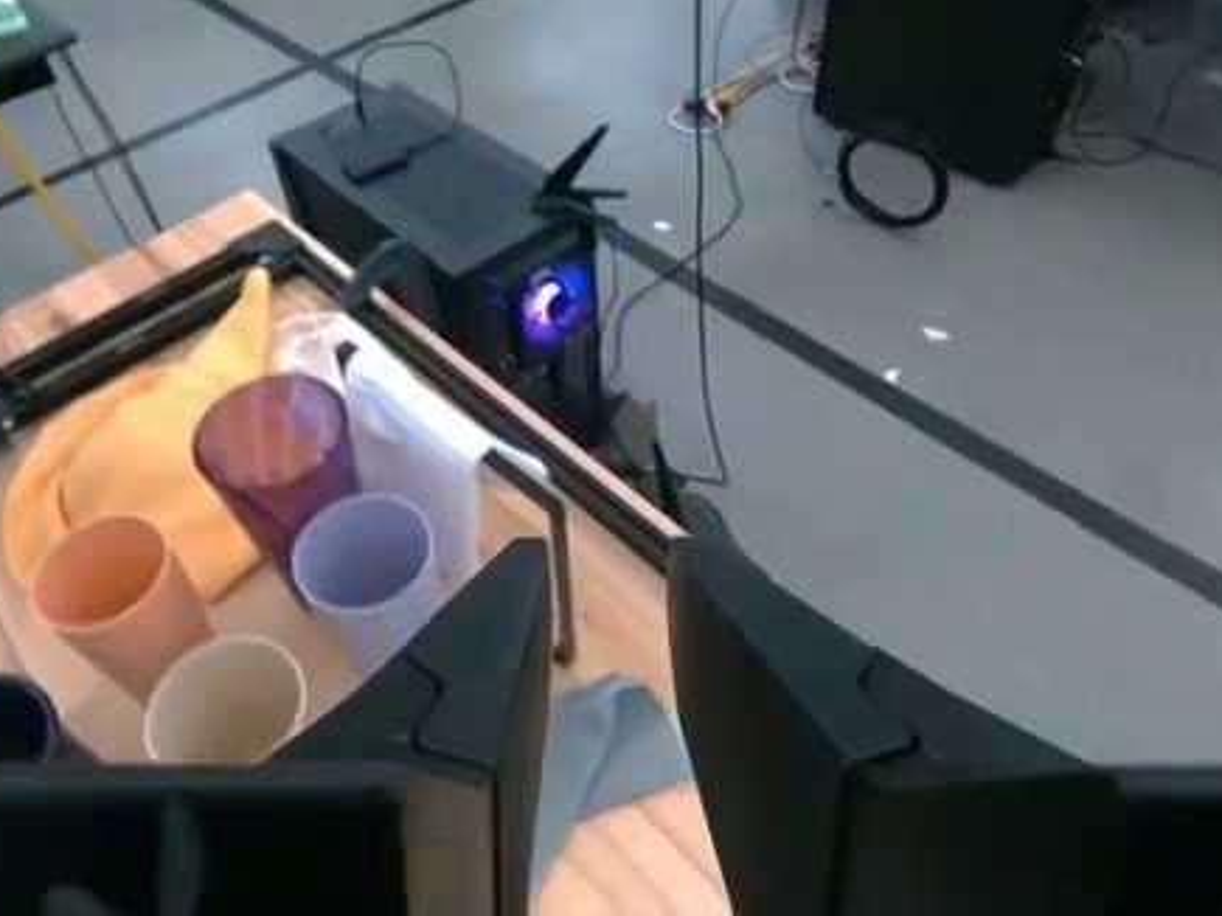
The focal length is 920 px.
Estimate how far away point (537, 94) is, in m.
2.806
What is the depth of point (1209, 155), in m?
2.282
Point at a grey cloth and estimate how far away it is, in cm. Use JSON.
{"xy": [613, 751], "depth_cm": 58.0}
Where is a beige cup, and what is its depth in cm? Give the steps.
Pixel: (226, 703)
Edges: (150, 699), (304, 699)
Size in the image = 304 - 150 = 154 px
True size ≈ 8.3 cm
Depth = focal length · true size / size in the image = 920 · 8.3 / 154 = 49.6 cm
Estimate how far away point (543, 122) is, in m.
2.690
